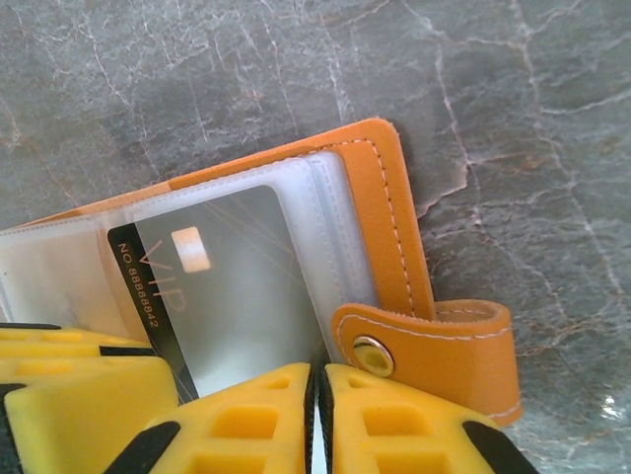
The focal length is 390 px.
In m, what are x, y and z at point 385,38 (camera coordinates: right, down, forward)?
(0.013, -0.038, 0.075)

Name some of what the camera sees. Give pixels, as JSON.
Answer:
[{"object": "clear plastic sleeve", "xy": [325, 227]}]

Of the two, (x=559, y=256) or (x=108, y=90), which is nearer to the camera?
(x=559, y=256)

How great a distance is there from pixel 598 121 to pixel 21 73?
153 mm

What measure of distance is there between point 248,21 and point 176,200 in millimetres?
44

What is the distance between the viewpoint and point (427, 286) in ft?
0.255

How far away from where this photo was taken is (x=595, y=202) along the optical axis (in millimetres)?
68

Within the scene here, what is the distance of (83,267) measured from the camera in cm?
11.4

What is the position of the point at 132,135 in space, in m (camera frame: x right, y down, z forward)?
(-0.052, -0.027, 0.107)

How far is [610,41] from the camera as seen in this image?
0.062 meters

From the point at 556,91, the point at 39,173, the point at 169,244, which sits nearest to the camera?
the point at 556,91

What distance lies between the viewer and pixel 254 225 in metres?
0.086

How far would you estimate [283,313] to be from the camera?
9.0 centimetres

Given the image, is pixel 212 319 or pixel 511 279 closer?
pixel 511 279

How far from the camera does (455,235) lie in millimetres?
79

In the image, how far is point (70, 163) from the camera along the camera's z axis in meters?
0.120

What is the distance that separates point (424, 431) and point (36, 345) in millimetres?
97

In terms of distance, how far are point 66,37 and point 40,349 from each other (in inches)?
3.36
